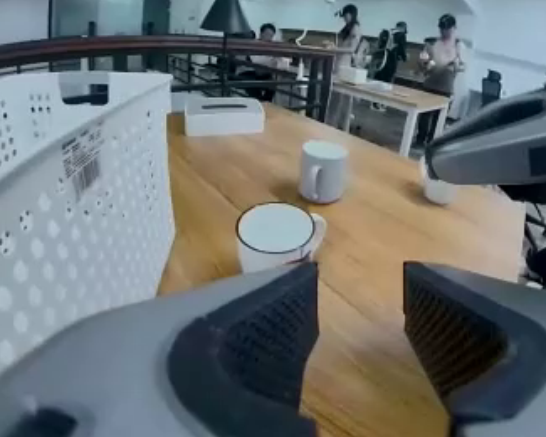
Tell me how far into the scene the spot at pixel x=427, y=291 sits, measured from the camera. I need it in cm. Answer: 8.3
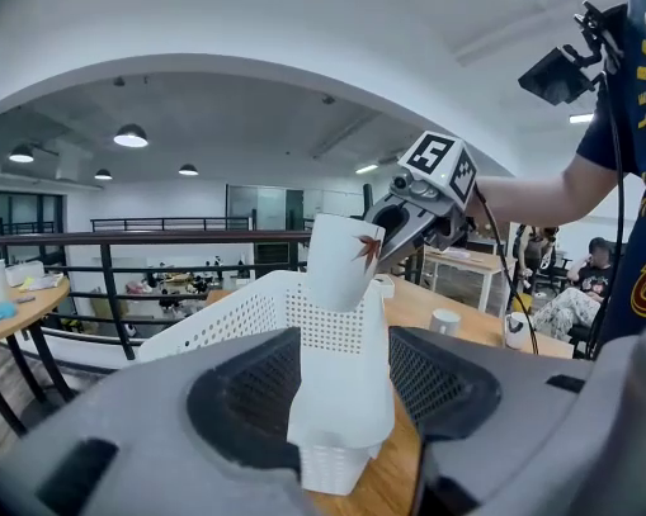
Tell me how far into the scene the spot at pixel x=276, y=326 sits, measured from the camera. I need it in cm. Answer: 46.7
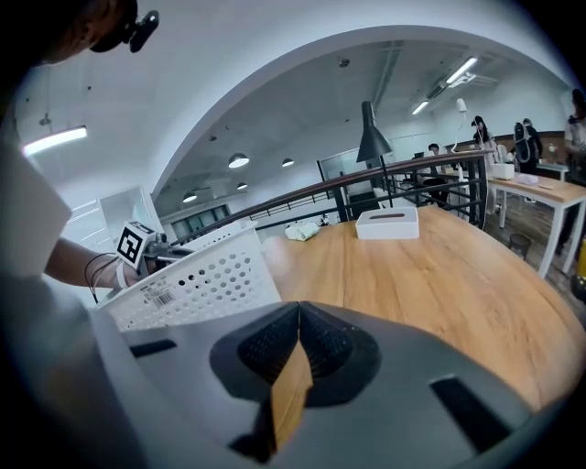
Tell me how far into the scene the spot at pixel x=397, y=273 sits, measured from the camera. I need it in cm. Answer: 27.8
